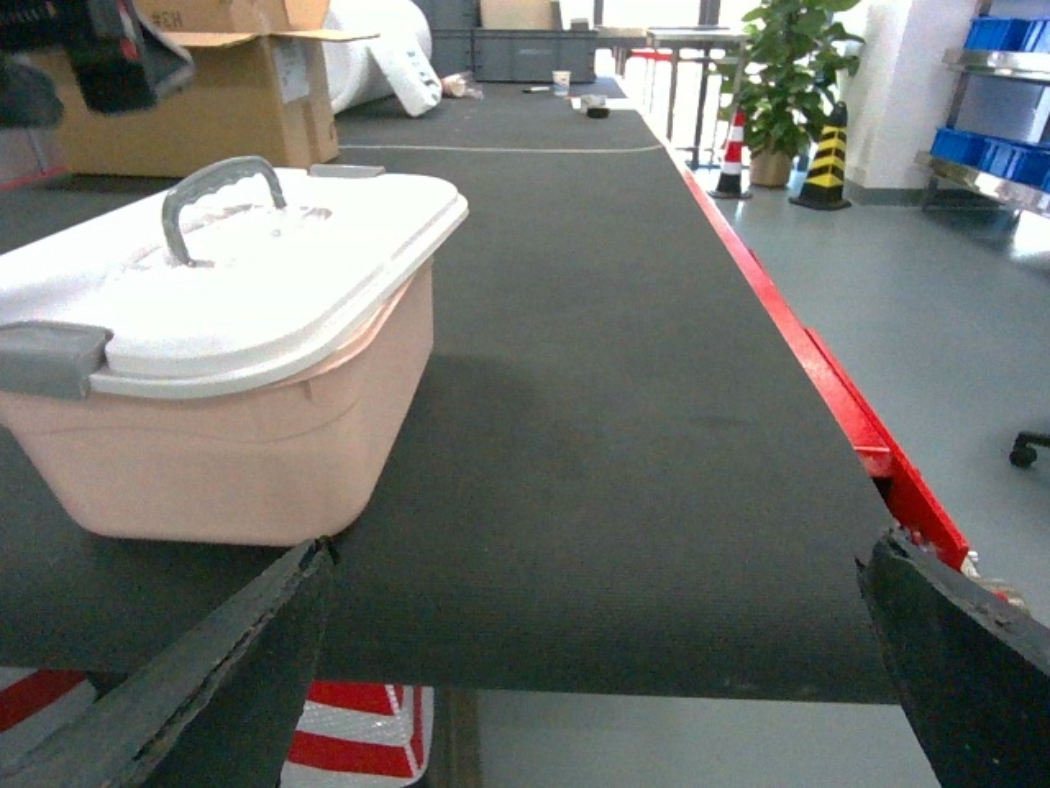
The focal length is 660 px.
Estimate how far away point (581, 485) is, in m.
0.477
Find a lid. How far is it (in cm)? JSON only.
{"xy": [283, 283], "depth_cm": 35.2}
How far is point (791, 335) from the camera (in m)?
0.695
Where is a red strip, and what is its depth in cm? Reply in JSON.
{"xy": [315, 751], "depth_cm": 93.5}
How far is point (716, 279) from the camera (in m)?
0.837
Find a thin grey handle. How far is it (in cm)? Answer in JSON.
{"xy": [223, 173], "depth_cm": 41.1}
